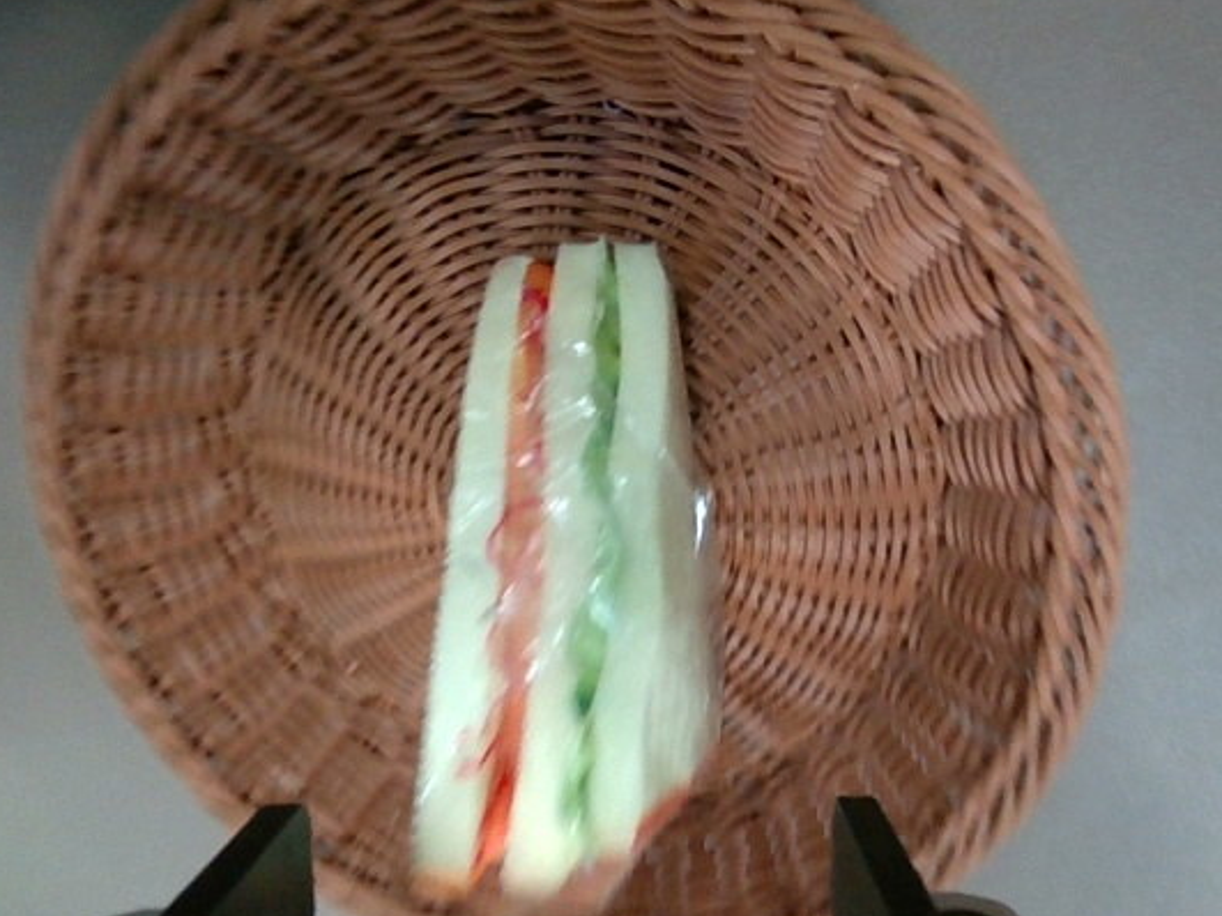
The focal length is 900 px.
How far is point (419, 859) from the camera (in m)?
0.17
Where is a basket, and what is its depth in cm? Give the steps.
Location: (919, 392)
Endpoints: (35, 470), (1126, 470)
Apparent size = 1126 − 35 = 1091 px
True size ≈ 28.4 cm
Distance = focal length × true size ÷ apparent size = 900 × 28.4 ÷ 1091 = 23.4 cm
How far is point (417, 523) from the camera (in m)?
0.28
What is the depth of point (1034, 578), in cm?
21.3
